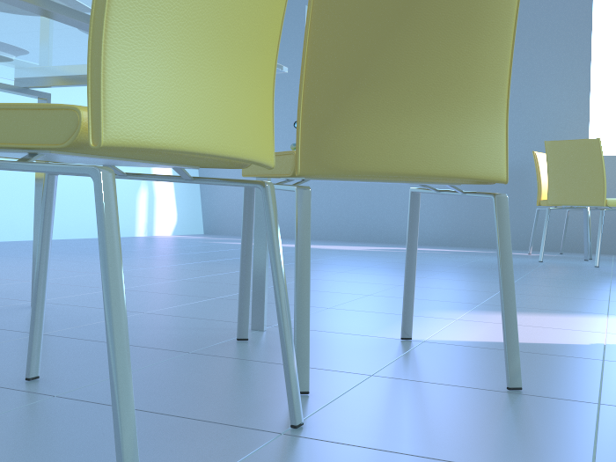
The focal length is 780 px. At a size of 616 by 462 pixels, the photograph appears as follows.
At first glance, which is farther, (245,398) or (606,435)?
(245,398)

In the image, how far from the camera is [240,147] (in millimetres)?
890

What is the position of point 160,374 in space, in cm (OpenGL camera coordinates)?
(-24, -23, -127)

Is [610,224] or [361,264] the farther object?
[610,224]

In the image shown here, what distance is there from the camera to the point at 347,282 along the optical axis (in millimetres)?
2972

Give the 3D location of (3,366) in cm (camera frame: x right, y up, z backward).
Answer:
(-51, -23, -128)

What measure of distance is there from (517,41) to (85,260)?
3856 millimetres

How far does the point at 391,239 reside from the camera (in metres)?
6.32

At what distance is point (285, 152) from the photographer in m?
1.30

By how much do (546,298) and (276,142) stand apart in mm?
4255

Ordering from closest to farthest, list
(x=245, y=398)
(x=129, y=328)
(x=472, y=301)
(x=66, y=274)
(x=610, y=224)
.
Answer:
(x=245, y=398) → (x=129, y=328) → (x=472, y=301) → (x=66, y=274) → (x=610, y=224)

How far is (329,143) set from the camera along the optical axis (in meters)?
1.22

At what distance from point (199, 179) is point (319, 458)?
39 centimetres

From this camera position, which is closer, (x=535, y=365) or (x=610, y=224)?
(x=535, y=365)

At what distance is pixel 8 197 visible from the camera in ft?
15.7

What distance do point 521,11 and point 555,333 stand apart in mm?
4568

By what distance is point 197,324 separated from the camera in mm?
1812

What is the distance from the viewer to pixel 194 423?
100cm

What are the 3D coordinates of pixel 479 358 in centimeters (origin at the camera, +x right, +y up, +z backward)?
(33, -24, -154)

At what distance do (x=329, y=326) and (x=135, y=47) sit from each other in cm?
122

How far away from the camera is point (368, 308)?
2221 millimetres

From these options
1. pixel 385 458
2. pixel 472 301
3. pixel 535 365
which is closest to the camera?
pixel 385 458

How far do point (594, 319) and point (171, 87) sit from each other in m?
1.71
